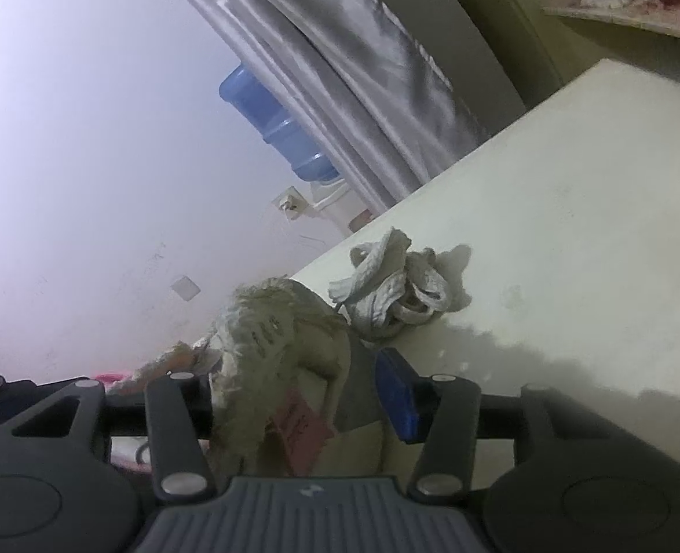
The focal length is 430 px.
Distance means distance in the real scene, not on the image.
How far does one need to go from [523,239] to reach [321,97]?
28.47 inches

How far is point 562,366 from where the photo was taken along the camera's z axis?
16.3cm

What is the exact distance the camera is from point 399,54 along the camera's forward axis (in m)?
0.604

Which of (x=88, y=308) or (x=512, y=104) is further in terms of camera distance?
(x=88, y=308)

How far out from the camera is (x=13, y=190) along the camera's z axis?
127.6 cm

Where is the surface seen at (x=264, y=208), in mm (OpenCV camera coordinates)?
(-249, -225, 1402)

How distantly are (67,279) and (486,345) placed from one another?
1.764 metres

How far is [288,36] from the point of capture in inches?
29.49

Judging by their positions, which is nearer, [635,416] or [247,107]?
[635,416]

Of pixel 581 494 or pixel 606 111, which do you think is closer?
pixel 581 494

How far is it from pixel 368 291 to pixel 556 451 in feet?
0.578

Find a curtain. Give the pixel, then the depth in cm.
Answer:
(333, 43), 61.1 cm

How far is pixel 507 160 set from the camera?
28.9 centimetres

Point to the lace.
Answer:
[391, 286]

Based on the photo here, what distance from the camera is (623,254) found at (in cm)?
17.3

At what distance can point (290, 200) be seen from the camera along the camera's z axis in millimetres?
1382

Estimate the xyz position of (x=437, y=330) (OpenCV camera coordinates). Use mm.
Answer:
(53, 29, 230)

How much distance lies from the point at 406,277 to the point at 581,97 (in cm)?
20.2

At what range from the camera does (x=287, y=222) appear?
143.8 centimetres
